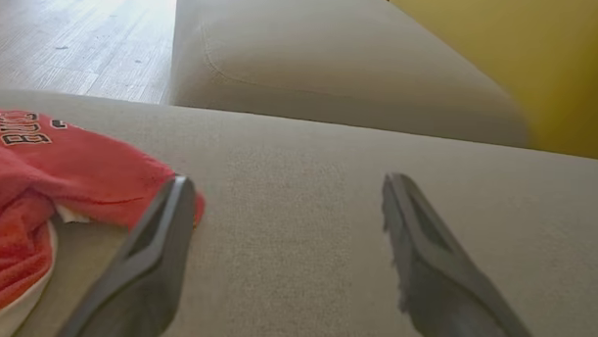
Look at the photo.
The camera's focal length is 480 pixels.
At what distance from the camera does point (594, 131) appear?
A) 75 cm
B) 51 cm

A)

the depth at point (403, 161)?
A) 44 cm
B) 28 cm

A)

Seen from the camera, which is farther off, point (430, 144) or point (185, 59)?
A) point (185, 59)
B) point (430, 144)

A)

Which is nearer in depth, point (336, 24) or point (350, 93)?
A) point (336, 24)
B) point (350, 93)

B)

